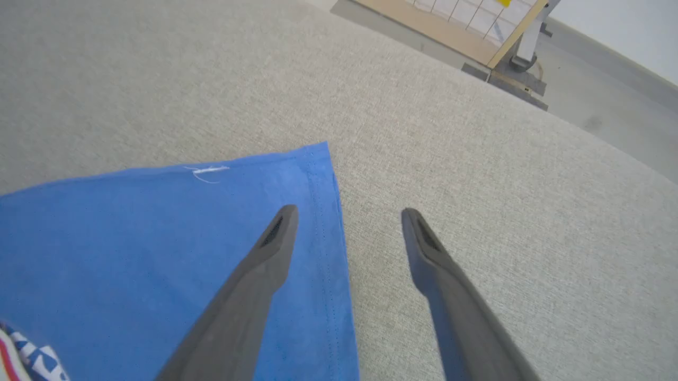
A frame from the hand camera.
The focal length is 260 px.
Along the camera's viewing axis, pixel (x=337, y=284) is 18 centimetres out.
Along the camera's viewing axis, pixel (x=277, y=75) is 22 centimetres out.
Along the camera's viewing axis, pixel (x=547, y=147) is 23 centimetres out.
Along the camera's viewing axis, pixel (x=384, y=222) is 19 centimetres out.
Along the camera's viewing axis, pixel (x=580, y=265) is 20 centimetres out.
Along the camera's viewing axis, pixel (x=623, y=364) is 18 centimetres out.
